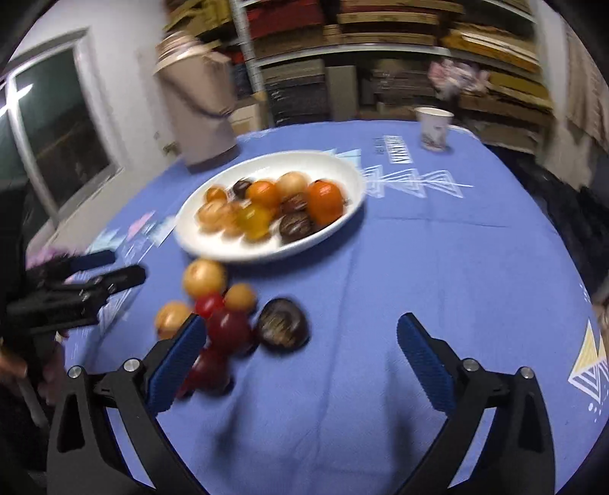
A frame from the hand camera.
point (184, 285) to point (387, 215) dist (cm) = 24.0
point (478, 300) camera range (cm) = 16.2
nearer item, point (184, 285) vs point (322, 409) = point (322, 409)
